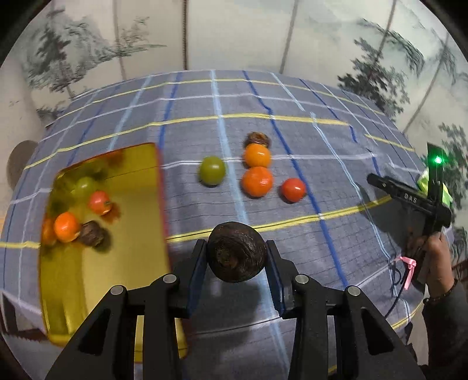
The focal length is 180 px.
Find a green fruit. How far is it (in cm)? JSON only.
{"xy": [212, 172], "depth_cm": 21.2}
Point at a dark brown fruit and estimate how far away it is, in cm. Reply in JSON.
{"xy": [236, 250], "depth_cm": 9.9}
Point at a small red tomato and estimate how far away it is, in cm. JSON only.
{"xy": [293, 188], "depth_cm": 21.2}
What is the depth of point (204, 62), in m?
0.691
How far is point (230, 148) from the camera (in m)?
0.274
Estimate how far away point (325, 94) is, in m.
0.471
